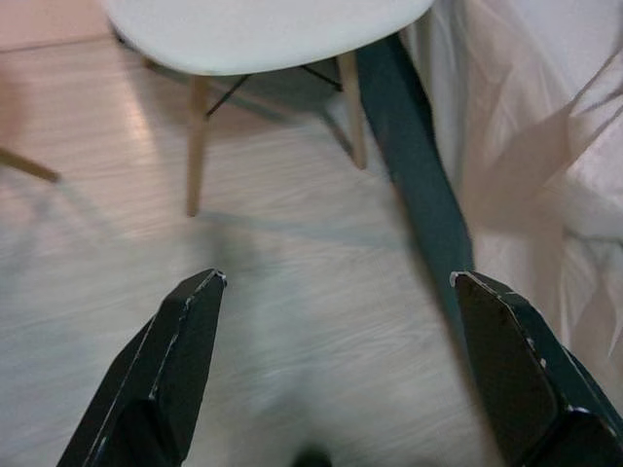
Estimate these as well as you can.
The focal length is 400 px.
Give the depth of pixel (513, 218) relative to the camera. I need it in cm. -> Approx. 43.4 cm.
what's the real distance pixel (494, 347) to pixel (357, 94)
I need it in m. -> Approx. 0.646 m.
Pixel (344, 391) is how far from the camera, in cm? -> Approx. 65.4 cm.
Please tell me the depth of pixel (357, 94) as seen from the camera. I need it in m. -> Approx. 0.677 m.
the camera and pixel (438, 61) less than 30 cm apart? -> No.
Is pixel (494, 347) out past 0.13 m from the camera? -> No.
